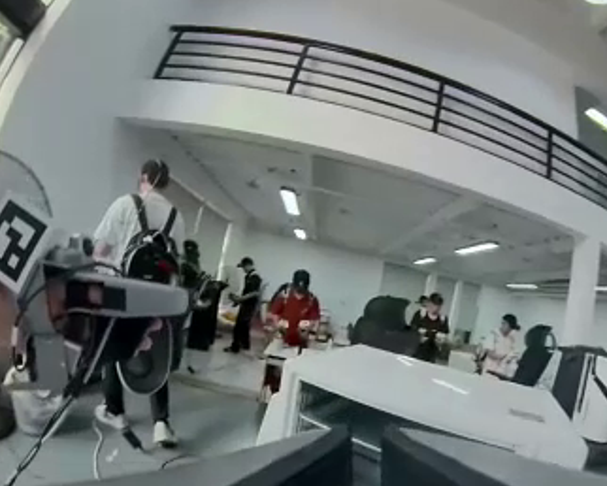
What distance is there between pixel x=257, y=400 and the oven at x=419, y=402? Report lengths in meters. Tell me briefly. Roughly 2.66 metres.
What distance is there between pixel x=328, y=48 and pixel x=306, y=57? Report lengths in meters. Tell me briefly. Roughly 0.28 metres.
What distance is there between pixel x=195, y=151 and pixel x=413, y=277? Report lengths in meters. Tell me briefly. Roughly 5.19 metres.
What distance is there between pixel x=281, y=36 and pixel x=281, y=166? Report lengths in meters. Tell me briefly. Roughly 1.63 metres.
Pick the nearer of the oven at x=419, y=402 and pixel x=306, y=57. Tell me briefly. The oven at x=419, y=402, it seems.
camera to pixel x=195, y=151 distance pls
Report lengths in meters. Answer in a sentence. Pixel x=195, y=151 sits about 4.17 metres away.
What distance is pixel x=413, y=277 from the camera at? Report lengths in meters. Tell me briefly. Estimated at 6.33 metres.
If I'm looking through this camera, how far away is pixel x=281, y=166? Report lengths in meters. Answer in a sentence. Pixel x=281, y=166 sits about 3.99 metres away.
